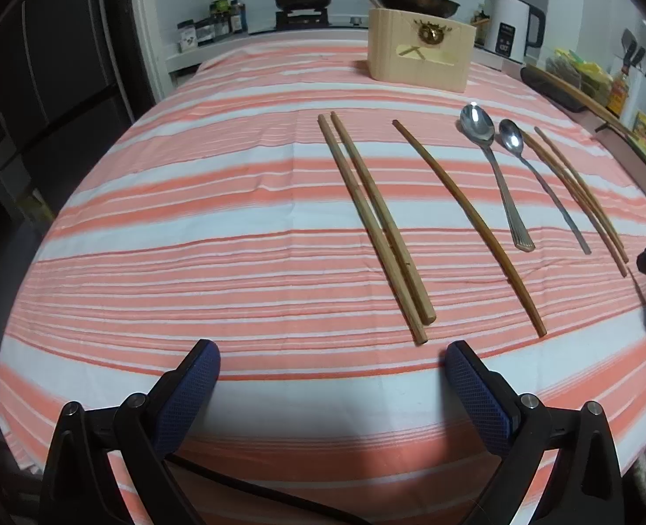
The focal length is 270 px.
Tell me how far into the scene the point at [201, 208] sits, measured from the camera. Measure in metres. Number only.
0.171

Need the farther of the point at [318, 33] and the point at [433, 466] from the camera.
point at [318, 33]

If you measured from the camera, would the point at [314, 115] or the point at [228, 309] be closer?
point at [228, 309]

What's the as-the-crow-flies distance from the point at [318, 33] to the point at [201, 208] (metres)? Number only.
0.673

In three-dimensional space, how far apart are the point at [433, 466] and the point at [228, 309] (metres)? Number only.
0.115

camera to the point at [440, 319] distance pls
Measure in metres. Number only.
0.116

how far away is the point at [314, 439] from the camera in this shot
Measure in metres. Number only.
0.088

